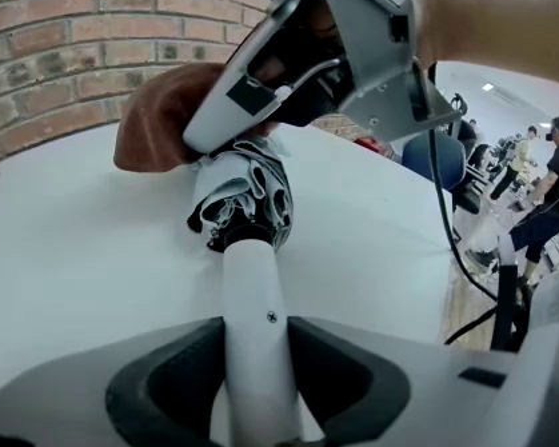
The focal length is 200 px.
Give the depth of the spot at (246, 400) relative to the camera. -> 2.8 inches
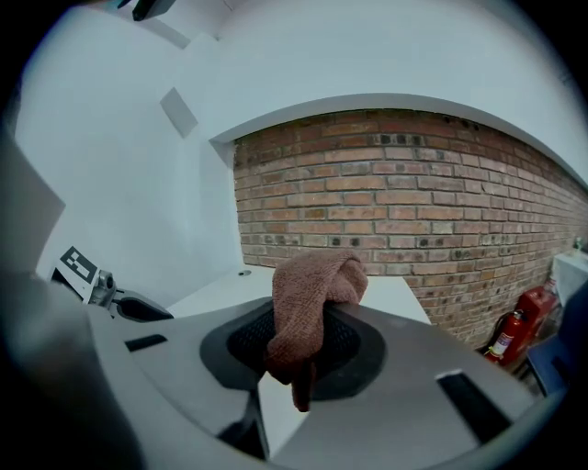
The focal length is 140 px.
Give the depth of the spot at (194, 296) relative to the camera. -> 17.7 inches
